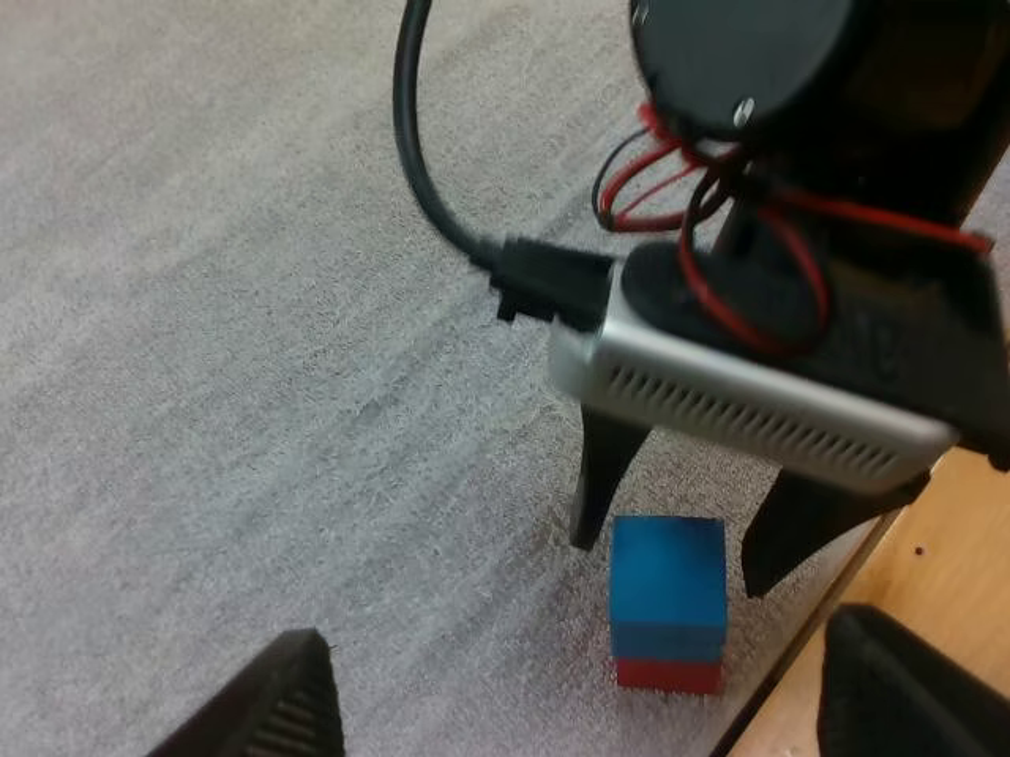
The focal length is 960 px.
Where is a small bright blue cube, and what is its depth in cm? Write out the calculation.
Position in the image: (668, 560)
Opposite edges: (666, 658), (672, 518)
Apparent span = sqrt((672 - 666)^2 + (658 - 518)^2) = 140 px
Actual span: about 4.9 cm
Distance = focal length * actual span / apparent span = 960 * 4.9 / 140 = 33.6 cm
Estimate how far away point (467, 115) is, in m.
0.57
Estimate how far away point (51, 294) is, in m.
0.51
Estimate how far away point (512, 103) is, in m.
0.57
